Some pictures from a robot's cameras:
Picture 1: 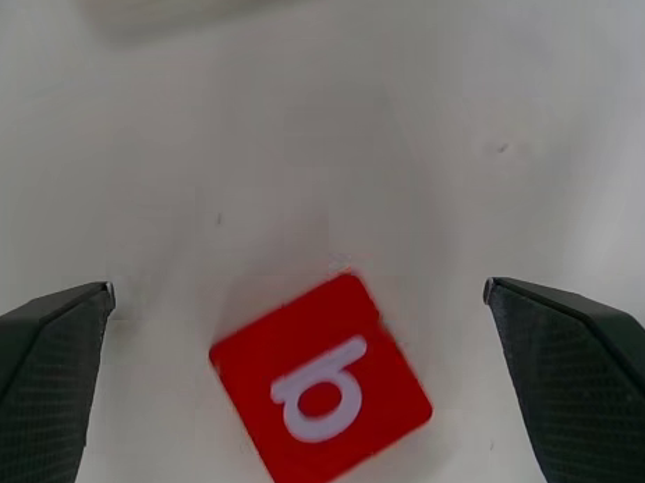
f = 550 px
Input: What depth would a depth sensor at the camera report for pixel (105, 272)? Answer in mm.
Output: 105 mm
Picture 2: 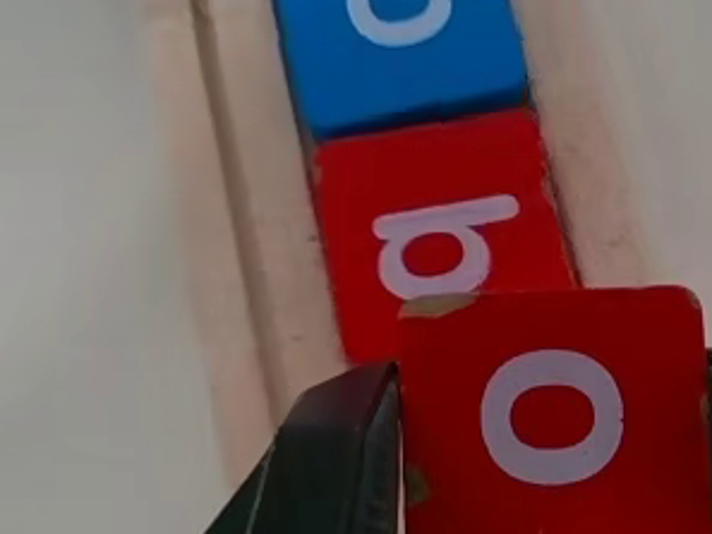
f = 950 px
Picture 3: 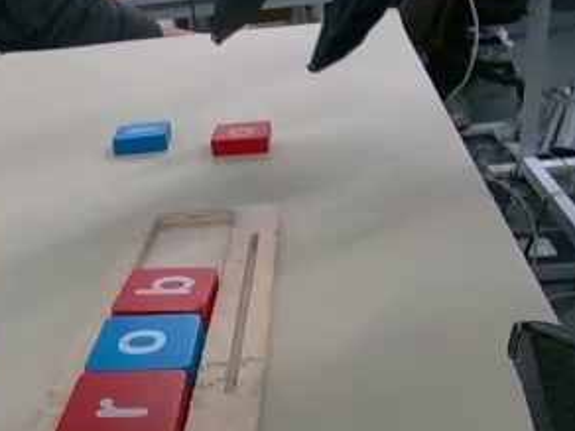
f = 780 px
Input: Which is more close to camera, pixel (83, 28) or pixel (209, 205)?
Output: pixel (209, 205)
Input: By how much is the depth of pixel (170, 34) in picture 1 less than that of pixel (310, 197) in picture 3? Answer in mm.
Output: 222 mm
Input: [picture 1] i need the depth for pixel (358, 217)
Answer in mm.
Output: 117 mm
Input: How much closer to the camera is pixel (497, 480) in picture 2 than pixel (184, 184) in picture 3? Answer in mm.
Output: 277 mm
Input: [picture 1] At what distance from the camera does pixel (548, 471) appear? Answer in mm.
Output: 85 mm
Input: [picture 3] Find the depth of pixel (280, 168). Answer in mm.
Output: 375 mm
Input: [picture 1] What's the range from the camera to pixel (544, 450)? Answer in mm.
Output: 86 mm
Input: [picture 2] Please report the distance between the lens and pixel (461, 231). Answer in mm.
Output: 116 mm
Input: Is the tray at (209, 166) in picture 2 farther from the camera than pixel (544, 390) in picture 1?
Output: yes
